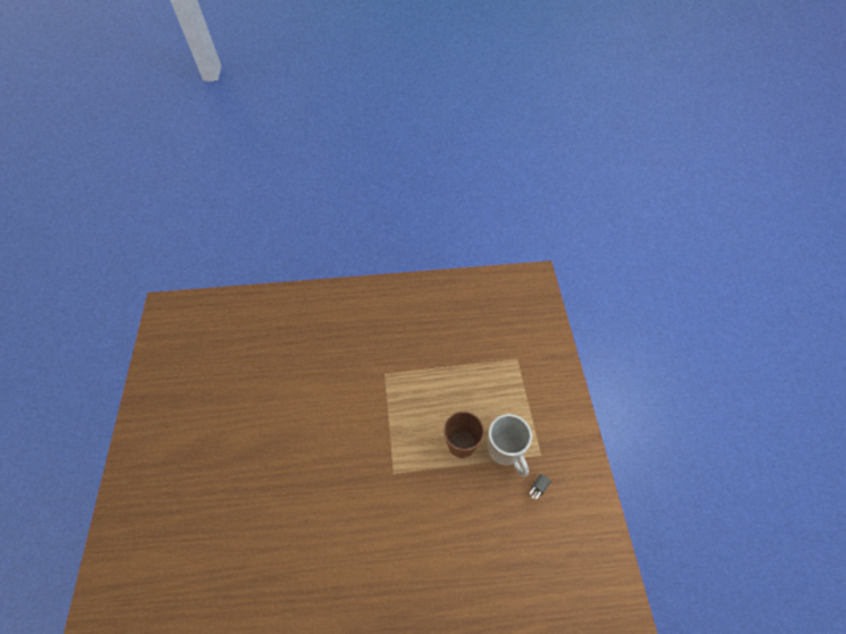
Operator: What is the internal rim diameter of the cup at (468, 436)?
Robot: About 7.0 centimetres
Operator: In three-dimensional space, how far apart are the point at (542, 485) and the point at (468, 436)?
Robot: About 16.7 centimetres
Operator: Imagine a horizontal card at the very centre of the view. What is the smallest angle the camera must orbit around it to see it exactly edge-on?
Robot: About 58°
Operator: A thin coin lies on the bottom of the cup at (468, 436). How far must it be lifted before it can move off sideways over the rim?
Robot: About 7.5 centimetres
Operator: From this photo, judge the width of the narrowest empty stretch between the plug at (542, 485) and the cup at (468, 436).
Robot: About 12.1 centimetres
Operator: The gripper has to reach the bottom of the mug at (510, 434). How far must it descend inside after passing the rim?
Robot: About 7.8 centimetres
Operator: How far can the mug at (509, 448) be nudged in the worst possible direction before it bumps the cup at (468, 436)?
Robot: About 0.8 centimetres
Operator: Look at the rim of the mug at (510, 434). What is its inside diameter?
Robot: About 7.1 centimetres
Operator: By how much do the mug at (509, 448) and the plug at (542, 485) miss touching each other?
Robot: About 2.2 centimetres
